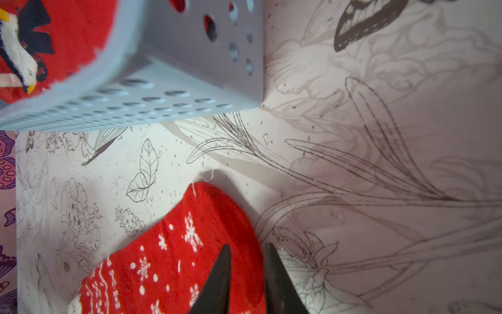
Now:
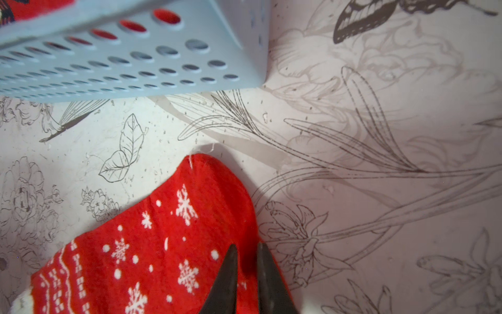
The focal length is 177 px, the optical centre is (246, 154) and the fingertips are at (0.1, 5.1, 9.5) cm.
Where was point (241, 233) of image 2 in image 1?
[247, 261]
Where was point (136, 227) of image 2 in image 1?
[154, 248]
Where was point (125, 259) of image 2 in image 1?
[148, 277]
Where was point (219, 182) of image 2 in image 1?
[219, 211]
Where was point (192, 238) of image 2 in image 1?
[199, 264]
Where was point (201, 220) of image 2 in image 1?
[206, 249]
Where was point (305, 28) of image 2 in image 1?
[302, 37]
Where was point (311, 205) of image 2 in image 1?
[318, 233]
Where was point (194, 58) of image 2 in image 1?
[180, 99]
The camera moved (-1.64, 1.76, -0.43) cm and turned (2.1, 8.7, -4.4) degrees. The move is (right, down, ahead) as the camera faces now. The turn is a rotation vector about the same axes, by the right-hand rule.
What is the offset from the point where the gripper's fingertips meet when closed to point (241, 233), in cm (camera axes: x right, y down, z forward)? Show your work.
In image 1: (247, 261)
Lens distortion: small
Corrected for the turn = (247, 261) rotated by (-2.1, -8.7, 4.4) degrees = (211, 270)
Parallax in y = 270 − 233 = 37 px
Pixels from centre = 270 − 154 = 116 px
Depth = (focal length × move down − pixels from centre × move ahead) / parallax = (177 × 1.76 − 116 × (-0.43)) / 37 = (311.52 − (-49.88)) / 37 = 361.4 / 37 = 9.8 cm
Right of the camera ≈ -0.3 cm
Down from the camera ≈ 4.1 cm
Offset = (right, down, depth) − fingertips = (-0.3, 4.1, 9.8) − (0.1, 5.1, 9.5) = (-0.4, -1.0, 0.3) cm
Would the fingertips close on that exact spot? maybe
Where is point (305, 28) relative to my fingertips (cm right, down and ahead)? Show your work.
In image 1: (302, 37)
Lens distortion: small
Corrected for the turn = (302, 37) rotated by (-2.1, -8.7, 4.4) degrees = (281, 54)
Parallax in y = 54 − 28 = 26 px
Pixels from centre = 54 − 154 = -100 px
Depth = (focal length × move down − pixels from centre × move ahead) / parallax = (177 × 1.76 − (-100) × (-0.43)) / 26 = (311.52 − 43) / 26 = 268.52 / 26 = 10.3 cm
Right of the camera ≈ 3.4 cm
Down from the camera ≈ -6.8 cm
Offset = (right, down, depth) − fingertips = (3.4, -6.8, 10.3) − (0.1, 5.1, 9.5) = (3.3, -11.9, 0.8) cm
Would the fingertips close on that exact spot? no
